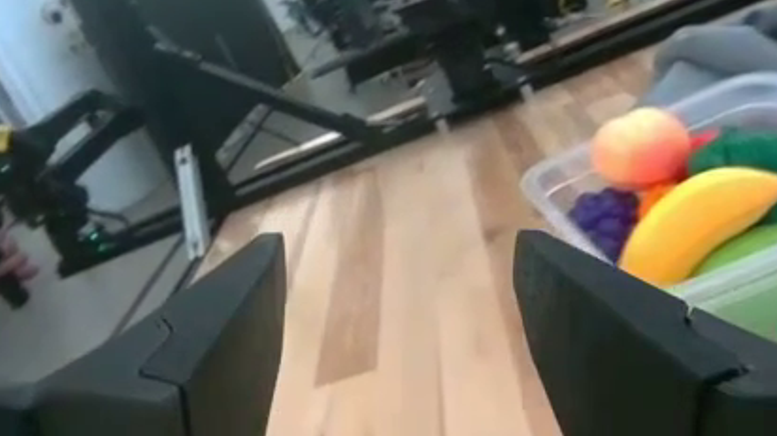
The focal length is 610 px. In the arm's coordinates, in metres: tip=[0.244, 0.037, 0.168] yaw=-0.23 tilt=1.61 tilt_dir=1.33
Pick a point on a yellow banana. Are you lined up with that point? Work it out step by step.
Yellow banana: pixel (700, 221)
Spot straight below the gripper: below the picture
Error right in the picture ≈ 0.120 m
Error up in the picture ≈ 0.166 m
Picture right, in the arm's axes = (cos(yaw), sin(yaw)) = (cos(-0.23), sin(-0.23)) = (0.974, -0.228)
Picture up, in the arm's axes = (-sin(yaw), cos(yaw)) = (0.228, 0.974)
Move = error right × picture right + error up × picture up = 0.120 × (0.974, -0.228) + 0.166 × (0.228, 0.974) = (0.155, 0.134) m
Target = tip + move = (0.244, 0.037) + (0.155, 0.134) = (0.399, 0.171) m
Distance to move = √(0.155² + 0.134²) = 0.205 m
Lined up (within 0.02 m)? 0.205 ≥ 0.02, so no
